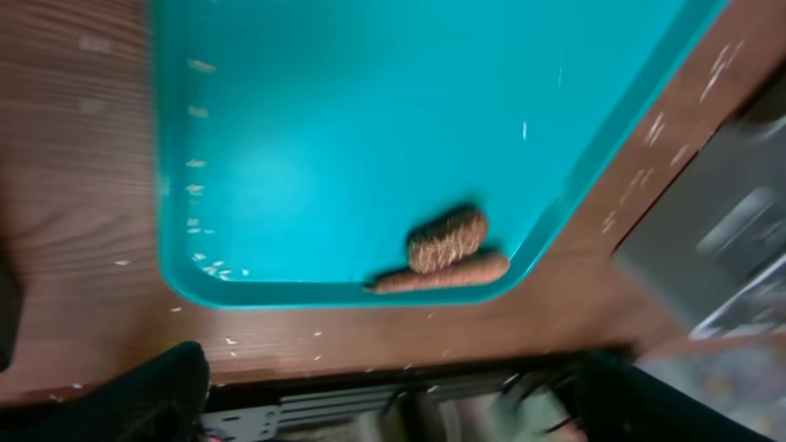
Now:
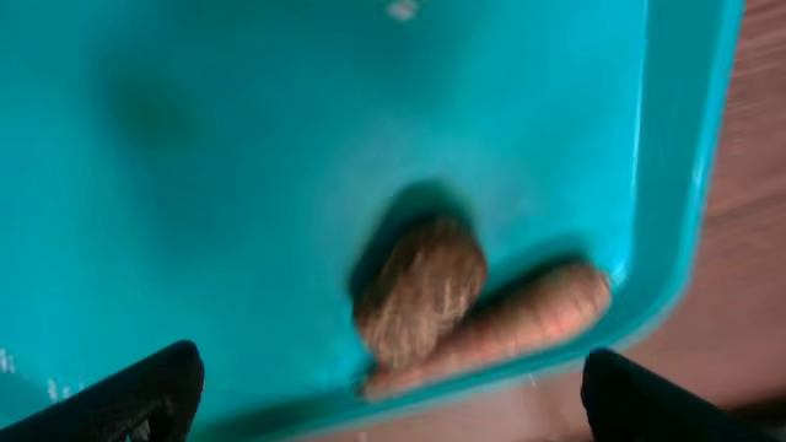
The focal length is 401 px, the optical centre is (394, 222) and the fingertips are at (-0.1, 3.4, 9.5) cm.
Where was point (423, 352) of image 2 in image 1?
[440, 267]
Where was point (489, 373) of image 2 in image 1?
[448, 292]
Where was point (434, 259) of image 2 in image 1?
[479, 224]
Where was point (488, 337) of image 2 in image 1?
[458, 273]
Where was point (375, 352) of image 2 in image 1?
[421, 261]
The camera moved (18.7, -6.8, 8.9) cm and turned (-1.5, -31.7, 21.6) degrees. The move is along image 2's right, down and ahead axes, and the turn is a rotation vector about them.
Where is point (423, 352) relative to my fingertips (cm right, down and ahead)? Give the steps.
Same point in image 1: (440, 267)
Lens distortion: small
With the camera's turn undone = (440, 267) rotated by (1.5, 31.7, -21.6) degrees = (720, 192)
Shift in x = 720 − 423 = 297 px
Pixels from centre = 720 − 394 = 326 px
Depth = (focal length × move right − pixels from centre × move ahead) ÷ shift = (401 × 18.7 − 326 × 8.9) ÷ 297 = (7498.7 − 2901.4) ÷ 297 = 4597.3 ÷ 297 = 15.5 cm
Right of the camera = (x − centre x) × depth ÷ focal length = (423 − 394) × 15.5 ÷ 401 = 1.1 cm
Down from the camera = (y − centre y) × depth ÷ focal length = (352 − 222) × 15.5 ÷ 401 = 5.0 cm
Offset = (right, down, depth) − fingertips = (1.1, 5.0, 15.5) − (-0.1, 3.4, 9.5) = (1.2, 1.6, 6.0) cm
Between the fingers? no
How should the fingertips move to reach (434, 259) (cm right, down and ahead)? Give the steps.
Same point in image 1: (479, 224)
Lens distortion: small
With the camera's turn undone = (479, 224) rotated by (1.5, 31.7, -21.6) degrees = (759, 118)
Shift in x = 759 − 434 = 325 px
Pixels from centre = 759 − 394 = 365 px
Depth = (focal length × move right − pixels from centre × move ahead) ÷ shift = (401 × 18.7 − 365 × 8.9) ÷ 325 = (7498.7 − 3248.5) ÷ 325 = 4250.2 ÷ 325 = 13.1 cm
Right of the camera = (x − centre x) × depth ÷ focal length = (434 − 394) × 13.1 ÷ 401 = 1.3 cm
Down from the camera = (y − centre y) × depth ÷ focal length = (259 − 222) × 13.1 ÷ 401 = 1.2 cm
Offset = (right, down, depth) − fingertips = (1.3, 1.2, 13.1) − (-0.1, 3.4, 9.5) = (1.4, -2.2, 3.6) cm
Between the fingers? no
